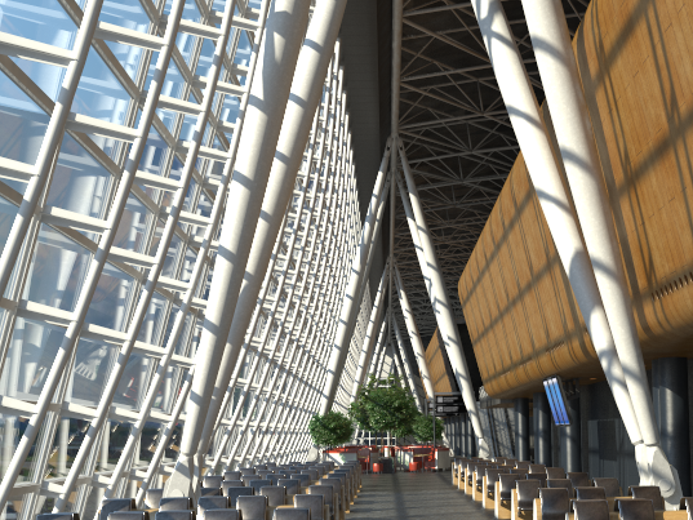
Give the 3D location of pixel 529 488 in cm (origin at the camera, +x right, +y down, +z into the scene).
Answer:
(312, 389, 1901)

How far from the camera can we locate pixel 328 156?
35.6 meters

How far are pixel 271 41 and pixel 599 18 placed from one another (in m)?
4.76

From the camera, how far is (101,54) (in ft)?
47.9

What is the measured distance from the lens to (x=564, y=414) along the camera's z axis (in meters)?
28.5

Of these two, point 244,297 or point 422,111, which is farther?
point 422,111

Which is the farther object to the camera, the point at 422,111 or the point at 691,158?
the point at 422,111

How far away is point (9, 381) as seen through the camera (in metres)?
13.8

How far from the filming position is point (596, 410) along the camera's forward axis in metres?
31.3

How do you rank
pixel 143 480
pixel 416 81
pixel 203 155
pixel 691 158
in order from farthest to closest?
pixel 416 81 → pixel 143 480 → pixel 203 155 → pixel 691 158

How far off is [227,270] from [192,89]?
3.81 metres

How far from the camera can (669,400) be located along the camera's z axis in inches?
816

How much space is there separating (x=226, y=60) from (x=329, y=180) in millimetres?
19642

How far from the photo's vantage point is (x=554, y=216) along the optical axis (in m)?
19.9

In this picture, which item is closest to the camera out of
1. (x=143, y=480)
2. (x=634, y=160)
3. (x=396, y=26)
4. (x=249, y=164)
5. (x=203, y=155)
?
(x=634, y=160)

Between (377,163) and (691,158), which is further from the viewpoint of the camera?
(377,163)

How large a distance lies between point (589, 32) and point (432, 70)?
32.3 meters

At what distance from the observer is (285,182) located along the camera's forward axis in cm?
2024

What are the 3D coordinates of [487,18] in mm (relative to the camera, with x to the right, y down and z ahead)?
(2597, -4401, 21253)

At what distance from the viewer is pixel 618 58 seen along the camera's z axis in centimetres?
1557

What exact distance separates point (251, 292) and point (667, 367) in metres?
7.85

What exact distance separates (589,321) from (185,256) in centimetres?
780

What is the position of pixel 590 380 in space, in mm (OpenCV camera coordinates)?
(6494, 3179, 29791)
